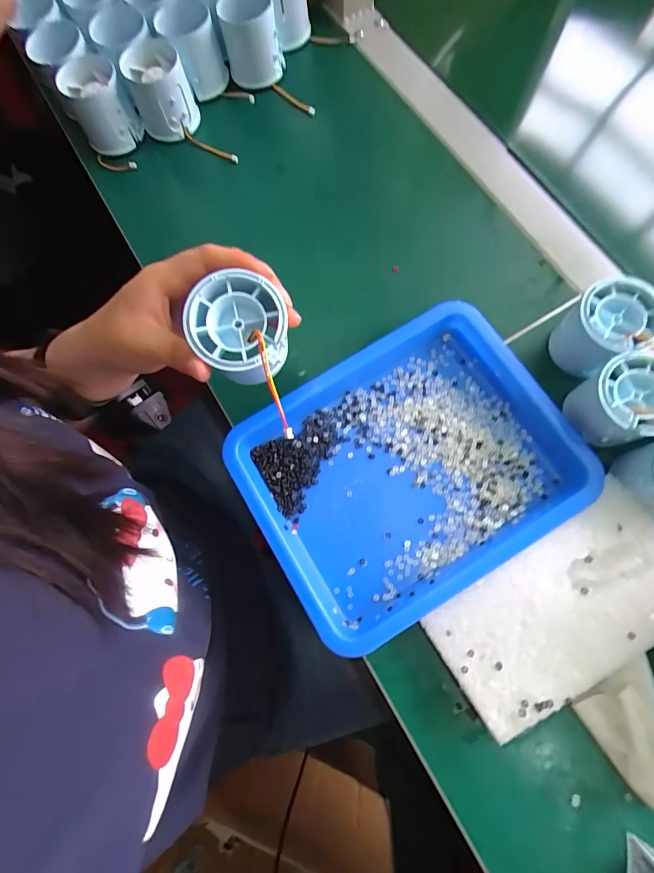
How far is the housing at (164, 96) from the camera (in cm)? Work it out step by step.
Edges: (139, 39), (182, 140)
Physical size ≈ 10.3 cm
Size in pixels = sqrt((182 - 139)^2 + (140 - 39)^2) = 110 px
Focal length ≈ 400 px
Depth = focal length * physical size / size in pixels = 400 * 10.3 / 110 = 37.5 cm
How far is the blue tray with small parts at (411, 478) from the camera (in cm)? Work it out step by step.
Edges: (277, 560), (539, 384)
Physical size ≈ 22.6 cm
Size in pixels = sqrt((539 - 277)^2 + (560 - 384)^2) = 316 px
Depth = focal length * physical size / size in pixels = 400 * 22.6 / 316 = 28.6 cm
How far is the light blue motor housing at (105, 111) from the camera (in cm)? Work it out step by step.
Edges: (75, 55), (123, 156)
Physical size ≈ 10.4 cm
Size in pixels = sqrt((123 - 75)^2 + (156 - 55)^2) = 112 px
Depth = focal length * physical size / size in pixels = 400 * 10.4 / 112 = 37.1 cm
